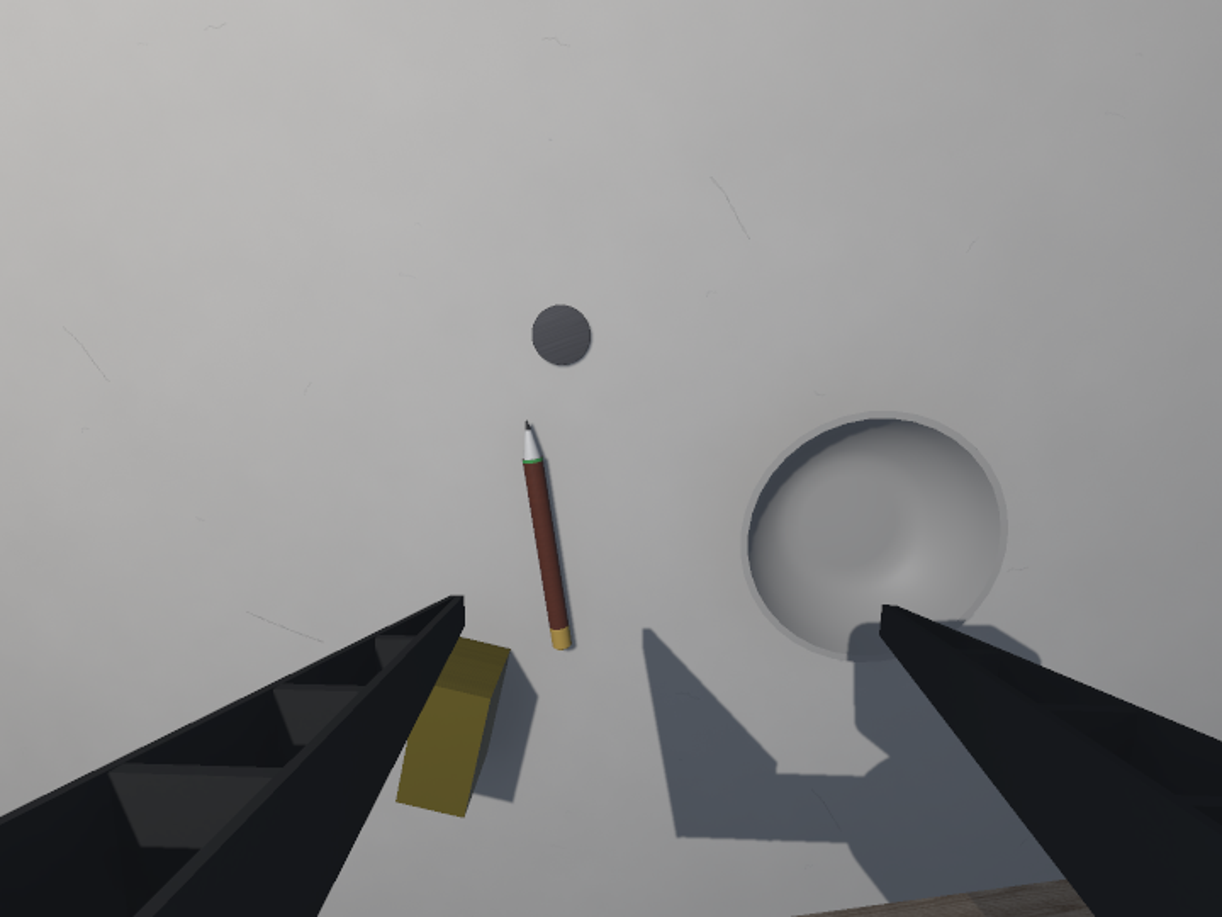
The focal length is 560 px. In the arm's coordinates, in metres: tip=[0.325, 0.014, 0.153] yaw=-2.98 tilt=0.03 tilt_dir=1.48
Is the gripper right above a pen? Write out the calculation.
Pen: pixel (545, 542)
Where the gripper would land: (651, 488)
Offset right in the picture: about -0.047 m
Offset up in the picture: about -0.024 m
Picture right, in the arm's axes = (cos(yaw), sin(yaw)) = (cos(-2.98), sin(-2.98)) = (-0.987, -0.161)
Picture up, in the arm's axes = (-sin(yaw), cos(yaw)) = (0.161, -0.987)
Move = offset right * picture right + offset up * picture up = -0.047 * (-0.987, -0.161) + (-0.024) * (0.161, -0.987) = (0.043, 0.031) m
Target = tip + move = (0.325, 0.014) + (0.043, 0.031) = (0.368, 0.045) m
Distance to move = sqrt(0.043^2 + 0.031^2) = 0.053 m
Lined up (within 0.02 m)? 0.053 >= 0.02, so no
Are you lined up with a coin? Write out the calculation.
Coin: pixel (560, 335)
Where the gripper would land: (651, 488)
Offset right in the picture: about -0.042 m
Offset up in the picture: about 0.069 m
Picture right, in the arm's axes = (cos(yaw), sin(yaw)) = (cos(-2.98), sin(-2.98)) = (-0.987, -0.161)
Picture up, in the arm's axes = (-sin(yaw), cos(yaw)) = (0.161, -0.987)
Move = offset right * picture right + offset up * picture up = -0.042 * (-0.987, -0.161) + 0.069 * (0.161, -0.987) = (0.053, -0.061) m
Target = tip + move = (0.325, 0.014) + (0.053, -0.061) = (0.378, -0.047) m
Distance to move = sqrt(0.053^2 + (-0.061)^2) = 0.081 m
Lined up (within 0.02 m)? 0.081 >= 0.02, so no
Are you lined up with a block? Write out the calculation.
Block: pixel (454, 731)
Where the gripper would land: (651, 488)
Offset right in the picture: about -0.083 m
Offset up in the picture: about -0.099 m
Picture right, in the arm's axes = (cos(yaw), sin(yaw)) = (cos(-2.98), sin(-2.98)) = (-0.987, -0.161)
Picture up, in the arm's axes = (-sin(yaw), cos(yaw)) = (0.161, -0.987)
Move = offset right * picture right + offset up * picture up = -0.083 * (-0.987, -0.161) + (-0.099) * (0.161, -0.987) = (0.066, 0.111) m
Target = tip + move = (0.325, 0.014) + (0.066, 0.111) = (0.391, 0.125) m
Distance to move = sqrt(0.066^2 + 0.111^2) = 0.129 m
Lined up (within 0.02 m)? 0.129 >= 0.02, so no
